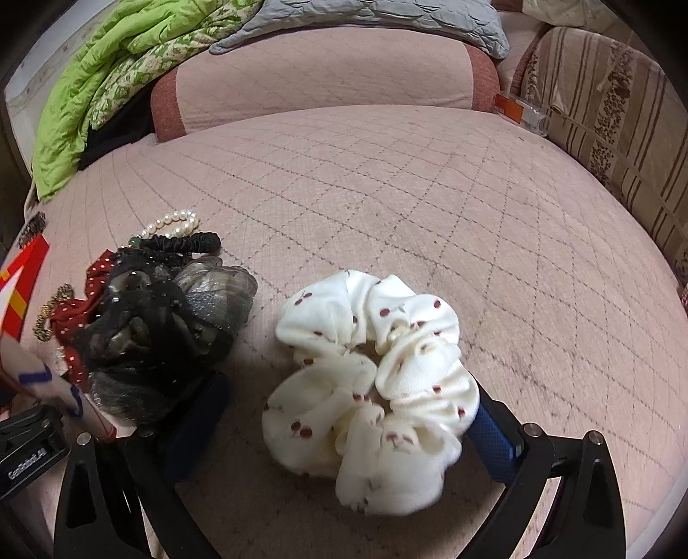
<question>nearer the camera? the point at (277, 306) or the point at (526, 162)</question>
<answer>point at (277, 306)</answer>
<question>Please report the distance between the lens and the point at (138, 155). Measure in cm. Leave out the unit.</question>
<answer>36.7</answer>
<question>Please give distance of the point at (138, 155) from the point at (377, 208). Measure in cm. Leave out the unit.</question>
<answer>53.2</answer>
<question>What's the depth to the point at (526, 203)? Measure in cm. Leave out the unit.</question>
<answer>19.2</answer>
<question>Which is further off, the point at (546, 308) or the point at (377, 208)?</question>
<answer>point at (377, 208)</answer>
<question>What's the camera depth reading for the point at (444, 313)? Measure in cm. Leave out the unit.</question>
<answer>10.6</answer>
<question>Give me the direct distance from the point at (526, 203) to the point at (277, 306). Measure in cm. Leave out the unit.</question>
<answer>23.5</answer>
